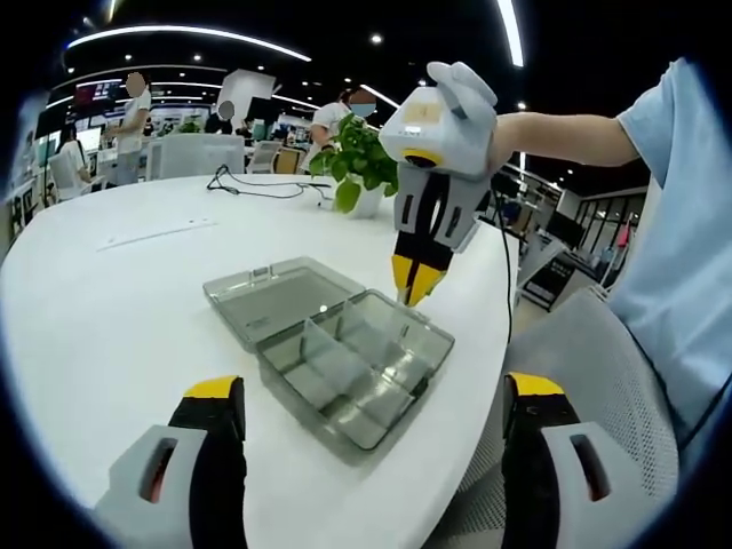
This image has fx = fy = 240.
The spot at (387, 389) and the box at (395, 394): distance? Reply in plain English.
approx 0.7 cm
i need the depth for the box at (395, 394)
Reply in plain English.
The box at (395, 394) sits about 15.6 cm away.
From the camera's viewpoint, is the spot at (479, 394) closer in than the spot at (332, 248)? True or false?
True
